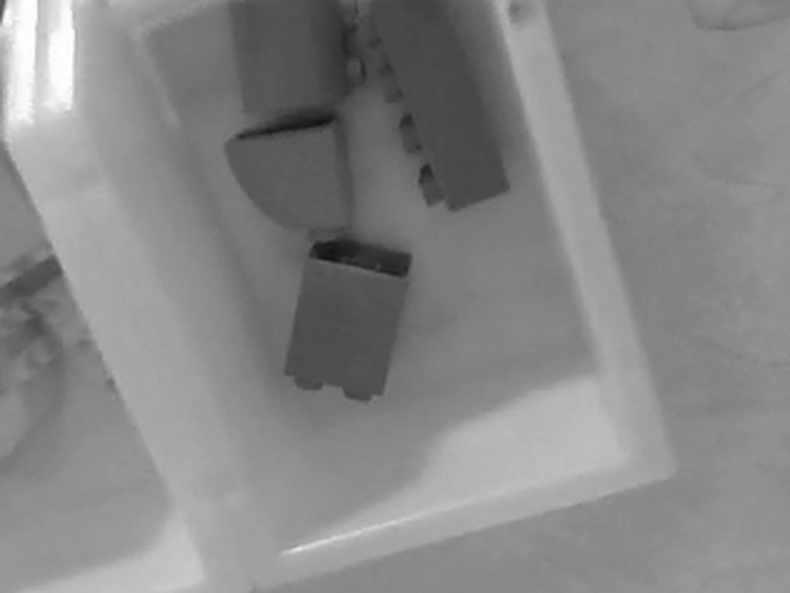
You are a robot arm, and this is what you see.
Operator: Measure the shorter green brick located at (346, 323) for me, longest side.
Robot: About 0.045 m
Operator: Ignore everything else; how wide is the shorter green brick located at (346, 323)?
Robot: About 0.032 m
